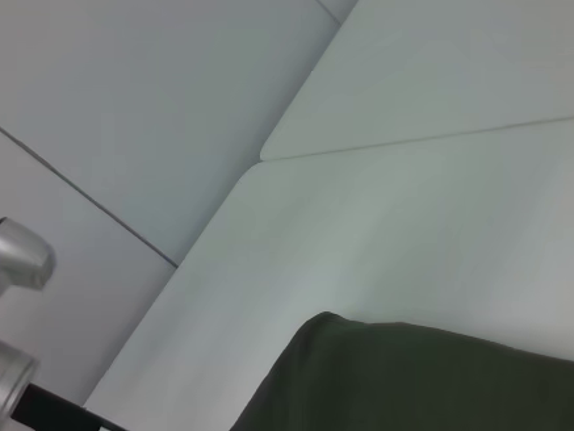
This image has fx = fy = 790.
Find which of pixel x=50, y=317 and pixel x=285, y=99 lies farther from the camera.
pixel x=285, y=99

How far apart are pixel x=285, y=99 and pixel x=237, y=224 in real space, point to point? [cm] Leave out the unit.
21.8

Determine the distance from pixel x=50, y=317 to pixel x=489, y=138. [cm] Leave out the unit.
51.8

Depth comparison between pixel x=338, y=76 and pixel x=489, y=138: which is farther?
pixel x=338, y=76

camera to pixel x=234, y=233 distance pls
[cm] Leave out the unit.
86.3

